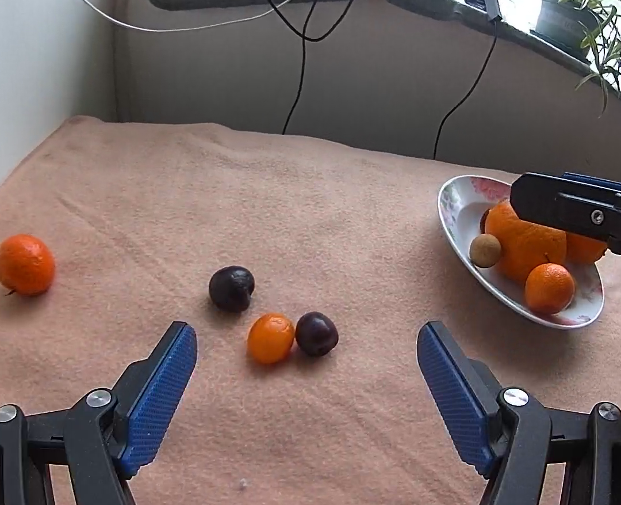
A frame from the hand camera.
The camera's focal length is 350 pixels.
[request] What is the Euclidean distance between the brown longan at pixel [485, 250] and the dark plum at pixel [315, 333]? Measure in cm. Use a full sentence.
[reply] As the crow flies, the brown longan at pixel [485, 250] to the dark plum at pixel [315, 333] is 13.5 cm.
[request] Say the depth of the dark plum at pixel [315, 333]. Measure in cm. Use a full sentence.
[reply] As far as I can tell, the dark plum at pixel [315, 333] is 18.2 cm from the camera.
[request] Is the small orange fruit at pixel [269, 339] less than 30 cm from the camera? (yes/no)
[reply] yes
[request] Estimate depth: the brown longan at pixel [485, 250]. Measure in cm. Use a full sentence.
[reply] The brown longan at pixel [485, 250] has a depth from the camera of 22.6 cm.
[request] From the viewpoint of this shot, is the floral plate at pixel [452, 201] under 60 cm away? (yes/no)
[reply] yes
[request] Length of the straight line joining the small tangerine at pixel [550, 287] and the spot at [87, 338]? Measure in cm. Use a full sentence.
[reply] The small tangerine at pixel [550, 287] and the spot at [87, 338] sit about 28.4 cm from each other.
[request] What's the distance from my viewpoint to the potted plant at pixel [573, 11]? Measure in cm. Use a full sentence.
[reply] The camera is separated from the potted plant at pixel [573, 11] by 38.8 cm.
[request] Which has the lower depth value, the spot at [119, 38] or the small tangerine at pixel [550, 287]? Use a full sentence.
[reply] Depth-wise, of the spot at [119, 38] and the small tangerine at pixel [550, 287], the nearer is the small tangerine at pixel [550, 287].
